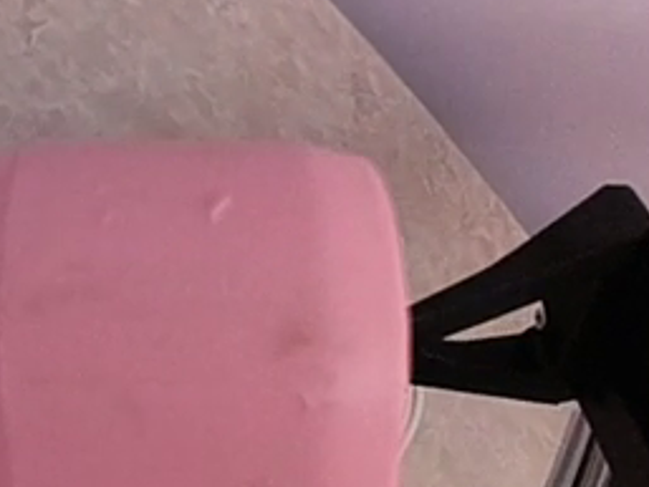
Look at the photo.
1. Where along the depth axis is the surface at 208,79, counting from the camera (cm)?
57.5 cm
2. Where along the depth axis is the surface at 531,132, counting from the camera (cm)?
80.0 cm
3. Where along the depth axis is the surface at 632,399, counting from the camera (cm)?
22.7 cm
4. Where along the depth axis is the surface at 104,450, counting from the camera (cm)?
5.5 cm
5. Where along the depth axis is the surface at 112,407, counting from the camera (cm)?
5.4 cm
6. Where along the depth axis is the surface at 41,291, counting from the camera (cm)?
5.3 cm
